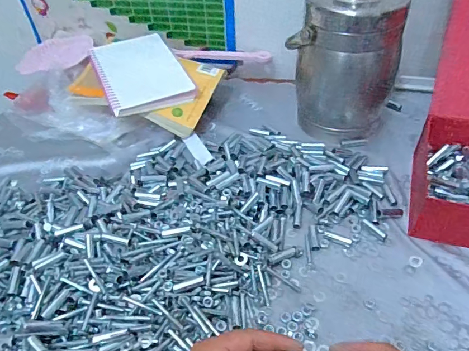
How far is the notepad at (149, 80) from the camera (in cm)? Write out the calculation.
Endpoints: (102, 86), (181, 65)
Physical size ≈ 15.4 cm
Size in pixels = √((181 - 102)² + (86 - 65)²) = 82 px
Focal length ≈ 380 px
Depth = focal length · physical size / size in pixels = 380 · 15.4 / 82 = 71.4 cm
